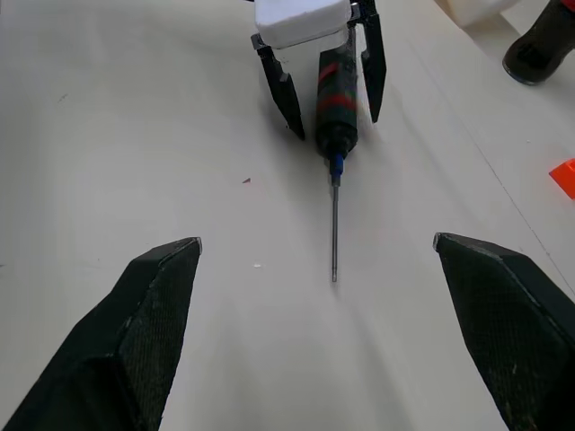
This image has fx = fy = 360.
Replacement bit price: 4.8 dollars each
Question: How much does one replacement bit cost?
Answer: 4.8 dollars

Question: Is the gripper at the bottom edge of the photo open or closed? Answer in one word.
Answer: Open

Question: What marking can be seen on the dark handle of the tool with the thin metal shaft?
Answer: Red bands

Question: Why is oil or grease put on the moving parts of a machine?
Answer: It reduces friction and wear so the parts move smoothly.

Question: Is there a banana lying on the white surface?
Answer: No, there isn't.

Question: In the actual world, the surface at (x=382, y=48) is how far from the spot at (x=338, y=107)?
Answer: 49 millimetres

